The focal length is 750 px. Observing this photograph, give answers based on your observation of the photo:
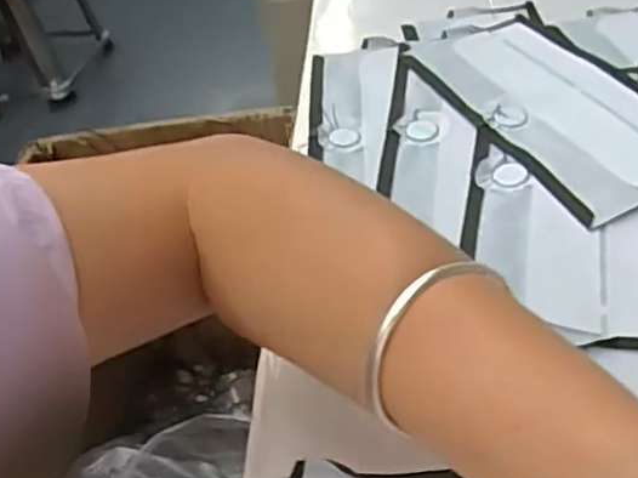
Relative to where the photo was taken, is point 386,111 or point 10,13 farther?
point 10,13

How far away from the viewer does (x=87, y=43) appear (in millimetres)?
2019

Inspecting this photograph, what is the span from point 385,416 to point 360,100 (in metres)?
0.294

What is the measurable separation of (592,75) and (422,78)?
0.379 feet

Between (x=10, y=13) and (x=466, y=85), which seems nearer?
(x=466, y=85)

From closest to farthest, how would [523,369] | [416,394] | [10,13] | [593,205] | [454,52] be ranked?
[523,369] → [416,394] → [593,205] → [454,52] → [10,13]

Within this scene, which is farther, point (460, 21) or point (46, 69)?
point (46, 69)

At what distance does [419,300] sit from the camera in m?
0.231

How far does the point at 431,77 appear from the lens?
525 millimetres

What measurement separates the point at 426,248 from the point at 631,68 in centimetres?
31.7

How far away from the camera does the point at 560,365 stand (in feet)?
0.685

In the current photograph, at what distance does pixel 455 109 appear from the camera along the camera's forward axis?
0.488m

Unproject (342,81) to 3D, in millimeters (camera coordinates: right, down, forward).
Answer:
(17, -109, 524)

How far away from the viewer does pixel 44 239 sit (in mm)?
250

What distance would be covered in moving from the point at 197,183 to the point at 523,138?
0.247 metres

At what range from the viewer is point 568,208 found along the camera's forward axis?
0.403m

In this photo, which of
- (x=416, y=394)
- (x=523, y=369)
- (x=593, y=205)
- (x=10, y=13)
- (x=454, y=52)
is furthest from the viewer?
(x=10, y=13)

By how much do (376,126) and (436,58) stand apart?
0.094m

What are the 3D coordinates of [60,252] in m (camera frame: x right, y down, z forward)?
(-0.084, 0.005, 0.255)

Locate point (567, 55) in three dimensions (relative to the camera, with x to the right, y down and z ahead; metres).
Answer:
(0.167, -0.124, 0.497)

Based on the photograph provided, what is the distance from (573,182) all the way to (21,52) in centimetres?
193.9

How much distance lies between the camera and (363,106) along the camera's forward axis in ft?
1.633

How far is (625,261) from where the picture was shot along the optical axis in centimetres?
37.3
